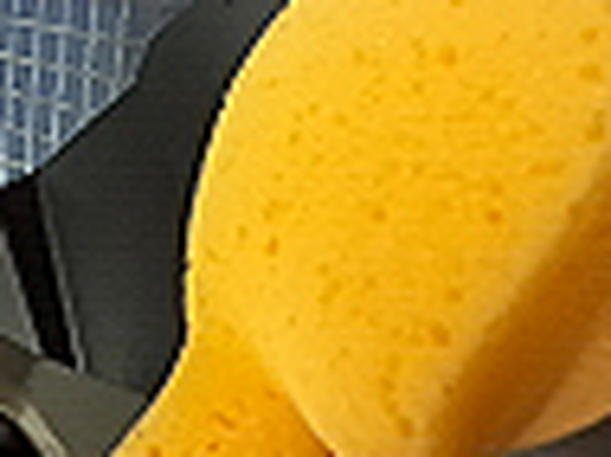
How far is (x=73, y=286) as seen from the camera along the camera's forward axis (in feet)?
1.531

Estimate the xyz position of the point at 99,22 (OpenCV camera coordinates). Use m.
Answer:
(-0.269, -0.269, 0.718)

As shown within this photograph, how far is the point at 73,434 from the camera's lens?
259mm

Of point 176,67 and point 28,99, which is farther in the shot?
point 28,99

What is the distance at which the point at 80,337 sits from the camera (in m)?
0.457

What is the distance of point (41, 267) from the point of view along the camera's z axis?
0.473 metres

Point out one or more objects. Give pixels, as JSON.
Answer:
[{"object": "orange-yellow sponge", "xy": [446, 241]}]

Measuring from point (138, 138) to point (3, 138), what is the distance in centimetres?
53.7

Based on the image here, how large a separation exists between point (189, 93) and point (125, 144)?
0.120m

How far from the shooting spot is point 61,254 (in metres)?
0.478

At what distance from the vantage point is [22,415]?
0.255 meters

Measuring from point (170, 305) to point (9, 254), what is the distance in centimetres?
16.7

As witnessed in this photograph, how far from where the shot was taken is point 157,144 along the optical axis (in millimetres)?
414

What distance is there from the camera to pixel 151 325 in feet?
1.365

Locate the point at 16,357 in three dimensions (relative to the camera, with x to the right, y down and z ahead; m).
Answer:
(-0.138, 0.061, 0.261)

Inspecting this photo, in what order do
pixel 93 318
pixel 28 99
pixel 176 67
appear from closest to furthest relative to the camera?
pixel 176 67 → pixel 93 318 → pixel 28 99

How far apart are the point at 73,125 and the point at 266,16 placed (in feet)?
1.791
